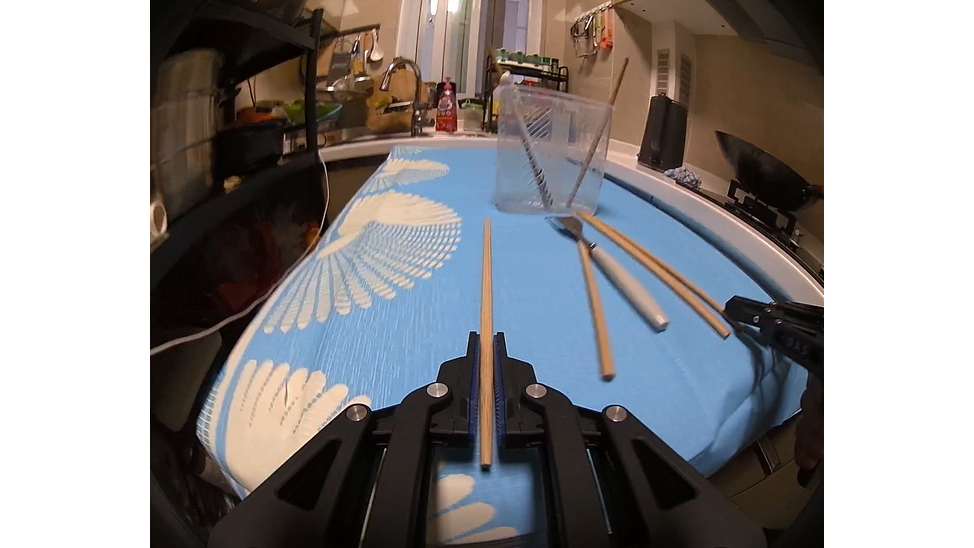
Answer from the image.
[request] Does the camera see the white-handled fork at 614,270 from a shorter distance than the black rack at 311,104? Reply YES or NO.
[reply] YES
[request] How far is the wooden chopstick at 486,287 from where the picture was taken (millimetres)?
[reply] about 179 millimeters
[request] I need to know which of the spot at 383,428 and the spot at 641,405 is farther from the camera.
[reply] the spot at 641,405
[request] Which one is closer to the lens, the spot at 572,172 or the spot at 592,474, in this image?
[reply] the spot at 592,474
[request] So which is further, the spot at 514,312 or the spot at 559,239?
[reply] the spot at 559,239
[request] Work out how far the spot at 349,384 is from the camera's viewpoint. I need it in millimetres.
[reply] about 105 millimeters
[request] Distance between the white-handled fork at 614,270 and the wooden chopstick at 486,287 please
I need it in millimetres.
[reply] about 102 millimeters
